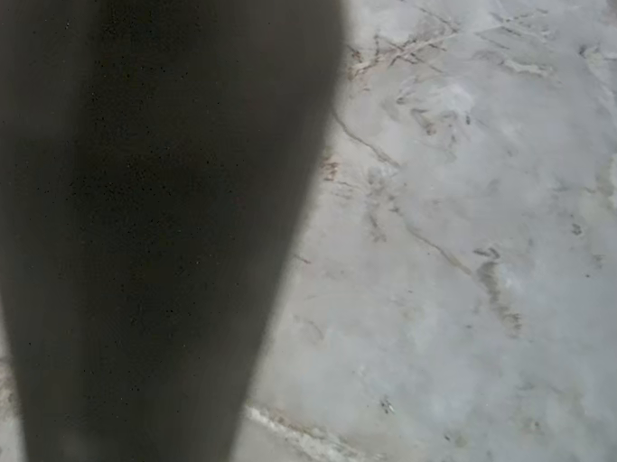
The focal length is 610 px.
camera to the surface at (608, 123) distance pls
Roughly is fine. approx. 341 mm
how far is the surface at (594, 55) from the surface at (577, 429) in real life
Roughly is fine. approx. 174 mm
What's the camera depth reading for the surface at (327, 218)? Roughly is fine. approx. 306 mm
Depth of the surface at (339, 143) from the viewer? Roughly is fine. approx. 321 mm
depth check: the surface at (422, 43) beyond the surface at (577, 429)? yep
